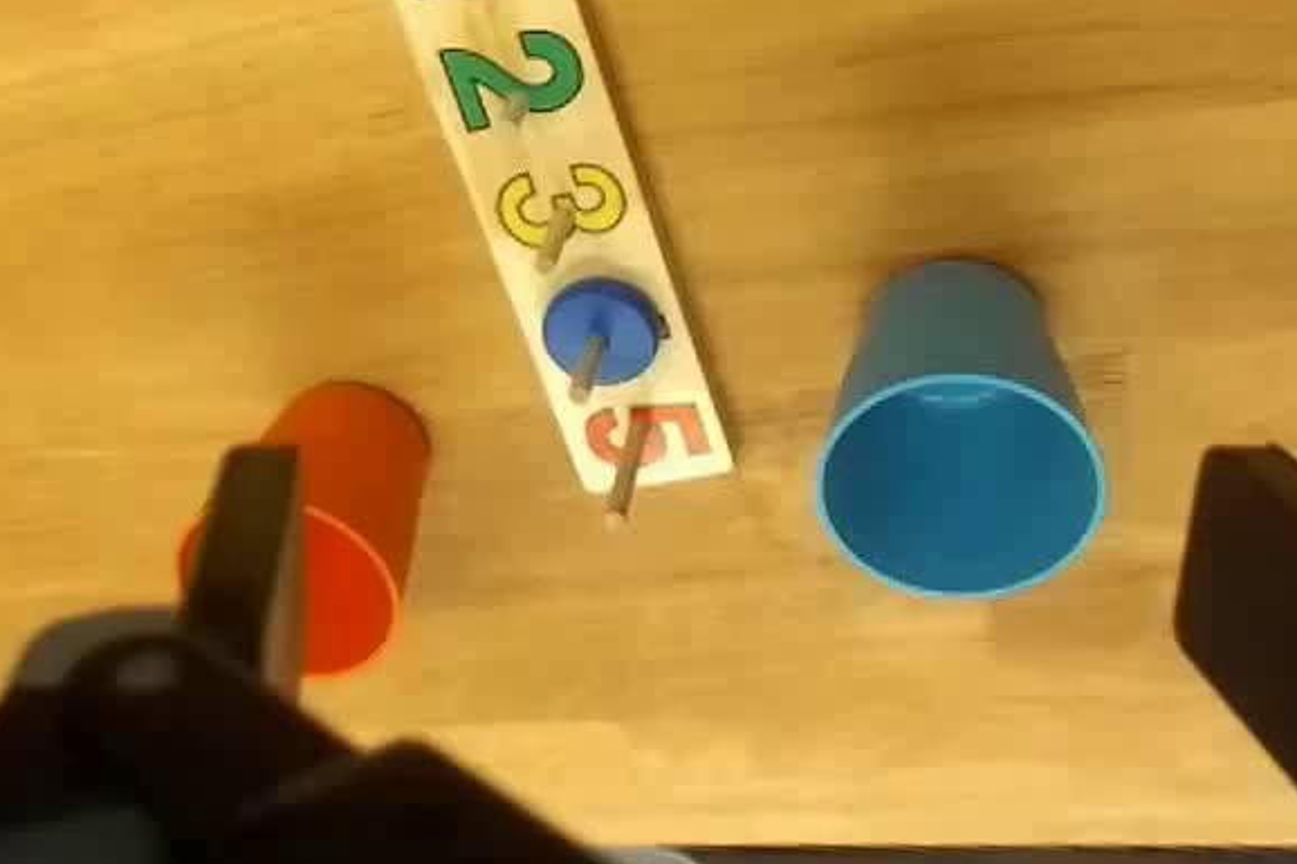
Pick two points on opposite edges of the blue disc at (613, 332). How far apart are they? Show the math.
True size: about 3.7 cm
Endpoints: (546, 309), (656, 347)
Apparent size = sqrt((656 - 546)^2 + (347 - 309)^2) = 116 px
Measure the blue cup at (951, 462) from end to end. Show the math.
True size: about 9.6 cm
Endpoints: (882, 287), (1003, 594)
Apparent size = sqrt((1003 - 882)^2 + (594 - 287)^2) = 330 px
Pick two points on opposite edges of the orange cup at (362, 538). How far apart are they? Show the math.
True size: about 9.3 cm
Endpoints: (332, 383), (383, 645)
Apparent size = sqrt((383 - 332)^2 + (645 - 383)^2) = 267 px
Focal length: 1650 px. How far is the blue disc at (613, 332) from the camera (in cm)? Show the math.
Distance = focal length * true size / apparent size = 1650 * 3.7 / 116 = 52.6 cm
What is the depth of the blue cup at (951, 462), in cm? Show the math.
Distance = focal length * true size / apparent size = 1650 * 9.6 / 330 = 48.0 cm
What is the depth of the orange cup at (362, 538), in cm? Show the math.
Distance = focal length * true size / apparent size = 1650 * 9.3 / 267 = 57.5 cm
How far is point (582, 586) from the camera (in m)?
0.615
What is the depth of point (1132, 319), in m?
0.503
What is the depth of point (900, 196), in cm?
50.0
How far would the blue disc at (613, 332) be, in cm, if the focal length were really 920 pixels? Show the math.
Distance = focal length * true size / apparent size = 920 * 3.7 / 116 = 29.3 cm
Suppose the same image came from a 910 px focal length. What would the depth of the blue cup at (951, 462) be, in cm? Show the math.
Distance = focal length * true size / apparent size = 910 * 9.6 / 330 = 26.5 cm
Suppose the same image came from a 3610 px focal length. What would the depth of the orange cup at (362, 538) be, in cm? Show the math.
Distance = focal length * true size / apparent size = 3610 * 9.3 / 267 = 125.7 cm
